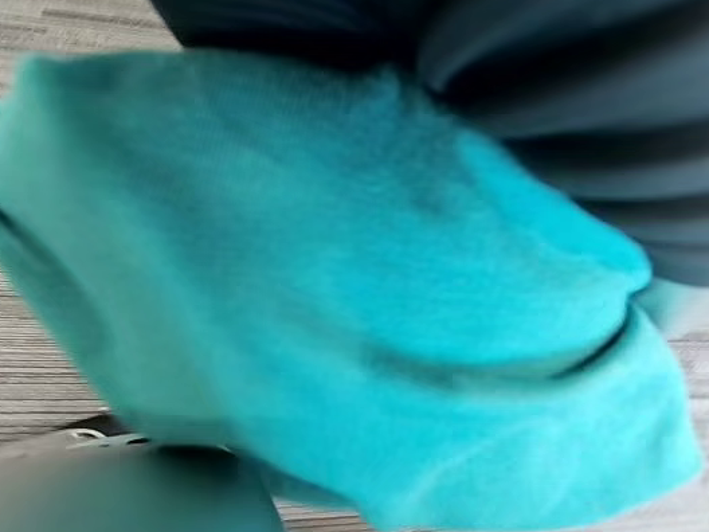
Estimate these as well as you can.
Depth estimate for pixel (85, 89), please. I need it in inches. 3
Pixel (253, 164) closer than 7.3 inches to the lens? yes
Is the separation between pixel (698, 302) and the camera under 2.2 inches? no
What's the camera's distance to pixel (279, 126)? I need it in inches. 3
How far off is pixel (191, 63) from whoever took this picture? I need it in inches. 3
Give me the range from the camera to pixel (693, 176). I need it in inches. 3
